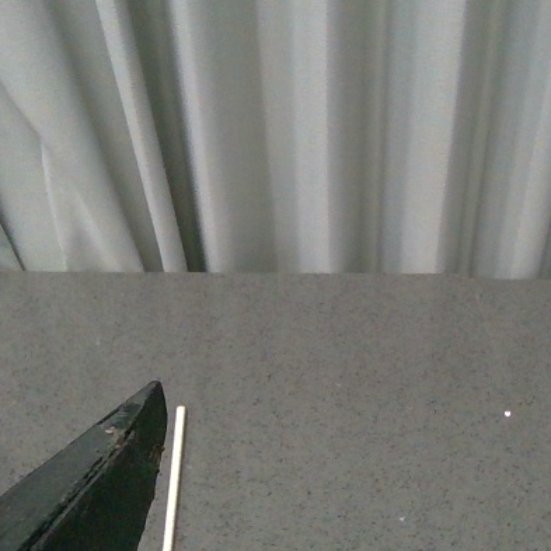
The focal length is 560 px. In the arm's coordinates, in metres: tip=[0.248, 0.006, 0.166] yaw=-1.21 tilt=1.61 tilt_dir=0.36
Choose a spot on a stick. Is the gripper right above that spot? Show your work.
Stick: at (171, 501)
Where the gripper would land: below the picture
Offset right in the picture ~ -0.141 m
Offset up in the picture ~ 0.207 m
Picture right, in the arm's axes = (cos(yaw), sin(yaw)) = (cos(-1.21), sin(-1.21)) = (0.353, -0.936)
Picture up, in the arm's axes = (-sin(yaw), cos(yaw)) = (0.936, 0.353)
Move = offset right * picture right + offset up * picture up = -0.141 * (0.353, -0.936) + 0.207 * (0.936, 0.353) = (0.144, 0.205) m
Goal = tip + move = (0.248, 0.006) + (0.144, 0.205) = (0.392, 0.211) m
Length of the move = sqrt(0.144**2 + 0.205**2) = 0.251 m
Lined up (within 0.02 m)? 0.251 >= 0.02, so no
